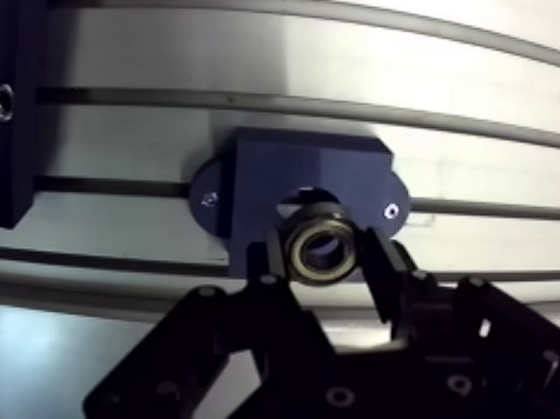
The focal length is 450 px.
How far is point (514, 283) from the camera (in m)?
0.28
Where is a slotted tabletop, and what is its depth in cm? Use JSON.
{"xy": [526, 153], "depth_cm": 23.3}
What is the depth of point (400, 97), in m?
0.22
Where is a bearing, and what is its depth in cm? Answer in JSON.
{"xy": [322, 247], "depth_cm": 18.0}
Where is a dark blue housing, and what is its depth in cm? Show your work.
Pixel: (262, 188)
Endpoints: (192, 216), (392, 159)
Apparent size = sqrt((392 - 192)**2 + (216 - 159)**2) = 208 px
True size ~ 10.5 cm
Depth = focal length * true size / apparent size = 450 * 10.5 / 208 = 22.7 cm
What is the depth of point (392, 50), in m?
0.21
